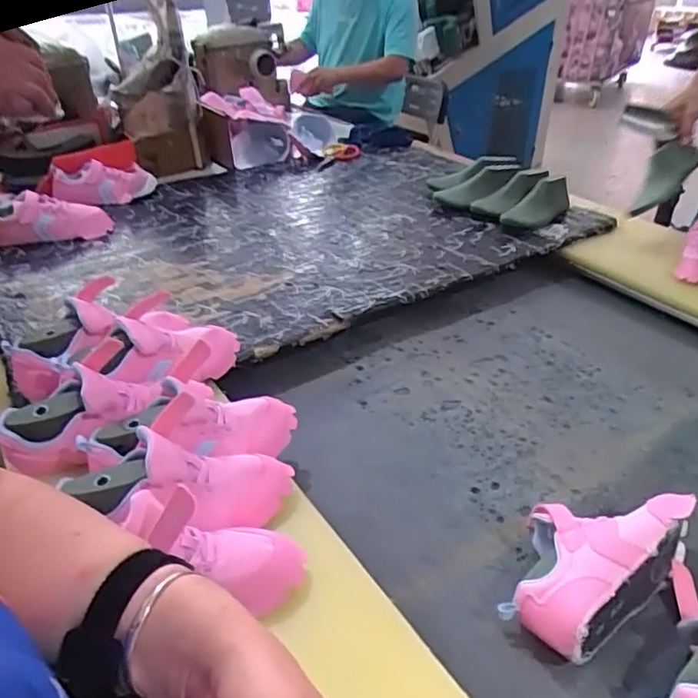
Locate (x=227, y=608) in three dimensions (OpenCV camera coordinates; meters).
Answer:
(-0.065, 0.138, 0.312)

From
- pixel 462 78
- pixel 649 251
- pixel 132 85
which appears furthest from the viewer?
pixel 462 78

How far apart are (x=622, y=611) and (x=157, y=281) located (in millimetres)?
875

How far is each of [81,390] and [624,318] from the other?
34.72 inches

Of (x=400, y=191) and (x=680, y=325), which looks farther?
(x=400, y=191)

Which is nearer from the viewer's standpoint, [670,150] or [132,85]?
[670,150]

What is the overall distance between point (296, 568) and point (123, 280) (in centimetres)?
71.8

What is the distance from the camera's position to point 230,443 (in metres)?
0.675

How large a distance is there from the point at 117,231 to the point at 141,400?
2.181ft

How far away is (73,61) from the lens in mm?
1704

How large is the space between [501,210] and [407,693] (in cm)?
100.9

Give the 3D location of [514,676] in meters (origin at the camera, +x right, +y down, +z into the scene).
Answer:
(0.155, 0.307, 0.553)

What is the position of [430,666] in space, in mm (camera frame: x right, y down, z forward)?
(69, 270, 502)

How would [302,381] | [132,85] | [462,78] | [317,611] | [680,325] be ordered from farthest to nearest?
[462,78] > [132,85] > [680,325] > [302,381] > [317,611]

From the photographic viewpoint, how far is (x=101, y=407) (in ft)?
2.171

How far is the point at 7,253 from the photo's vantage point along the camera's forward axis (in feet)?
3.785

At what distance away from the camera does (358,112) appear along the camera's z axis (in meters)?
2.212

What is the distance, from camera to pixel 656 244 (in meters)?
1.215

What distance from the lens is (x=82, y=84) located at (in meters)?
1.683

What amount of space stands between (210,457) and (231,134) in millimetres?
1332

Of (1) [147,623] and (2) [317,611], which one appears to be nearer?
(1) [147,623]

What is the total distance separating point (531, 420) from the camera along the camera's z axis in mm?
827

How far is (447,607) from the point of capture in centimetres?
60.2
